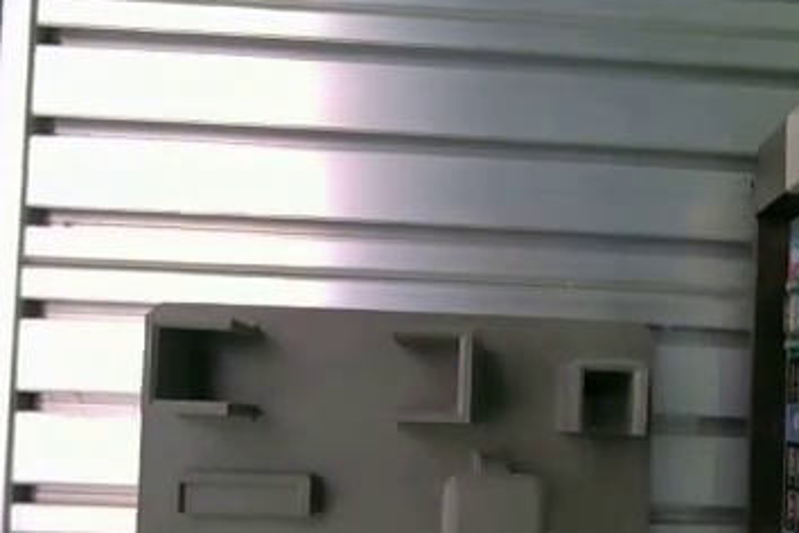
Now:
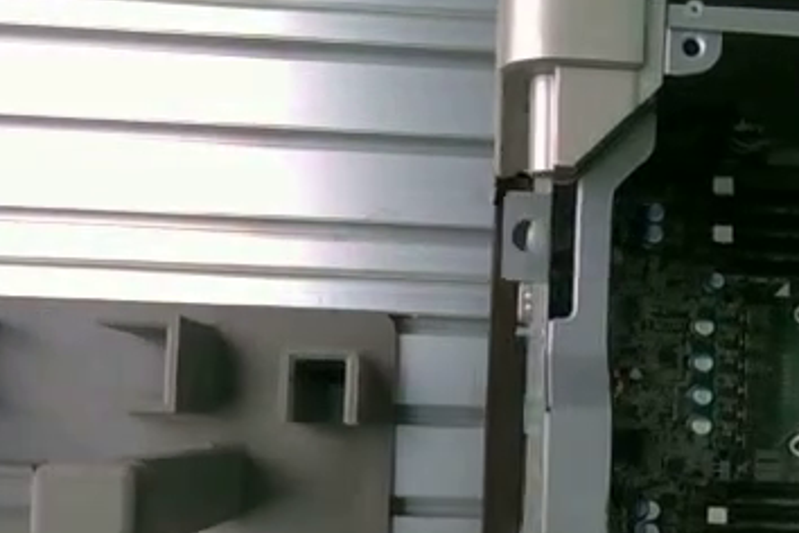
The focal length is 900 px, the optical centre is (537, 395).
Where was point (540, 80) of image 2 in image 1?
out of view
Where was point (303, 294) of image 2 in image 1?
[561, 306]
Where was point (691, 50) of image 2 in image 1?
out of view
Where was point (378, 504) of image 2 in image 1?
[637, 513]
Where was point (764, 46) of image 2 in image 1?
out of view
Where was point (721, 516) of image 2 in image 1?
out of view
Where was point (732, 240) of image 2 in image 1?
out of view
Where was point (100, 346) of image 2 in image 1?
[367, 357]
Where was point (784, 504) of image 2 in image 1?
out of view
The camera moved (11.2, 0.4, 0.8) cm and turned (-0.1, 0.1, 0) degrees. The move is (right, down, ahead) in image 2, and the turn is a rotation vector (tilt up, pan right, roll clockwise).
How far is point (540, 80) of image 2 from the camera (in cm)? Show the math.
In image 1: out of view, so can't triangulate
Depth: about 23.5 cm
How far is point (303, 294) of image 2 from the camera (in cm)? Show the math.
In image 1: (561, 306)
Lens distortion: small
Without the rotation = (561, 306) rotated by (0.1, -0.1, 0) degrees = (559, 304)
Shift in x = 559 - 303 = 256 px
Pixels from centre = 559 - 537 = 22 px
Depth = (focal length * move right - pixels from centre * move ahead) / shift = (900 * 11.2 - 22 * 0.8) / 256 = (10080 - 17.6) / 256 = 10062.4 / 256 = 39.3 cm
